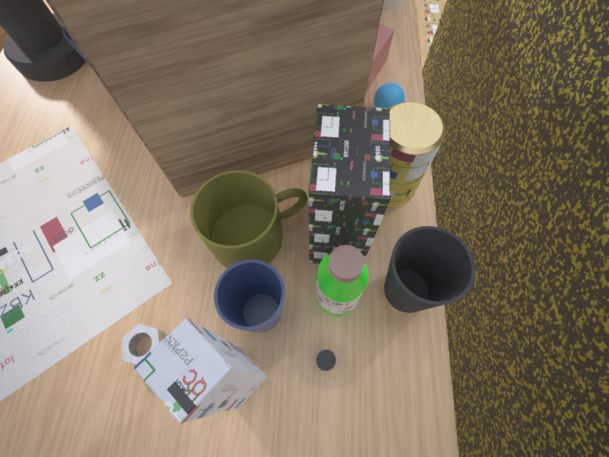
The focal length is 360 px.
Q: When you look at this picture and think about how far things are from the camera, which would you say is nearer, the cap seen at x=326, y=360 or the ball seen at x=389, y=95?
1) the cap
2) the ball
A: 1
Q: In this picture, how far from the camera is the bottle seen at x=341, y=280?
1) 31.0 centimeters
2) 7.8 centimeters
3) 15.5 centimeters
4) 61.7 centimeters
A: 1
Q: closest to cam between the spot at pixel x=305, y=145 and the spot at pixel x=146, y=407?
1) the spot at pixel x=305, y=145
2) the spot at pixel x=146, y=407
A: 2
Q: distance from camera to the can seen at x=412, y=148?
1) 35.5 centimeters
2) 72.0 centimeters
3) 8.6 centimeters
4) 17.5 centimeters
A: 1
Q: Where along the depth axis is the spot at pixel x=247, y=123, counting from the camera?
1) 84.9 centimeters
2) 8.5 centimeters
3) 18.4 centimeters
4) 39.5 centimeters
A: 4
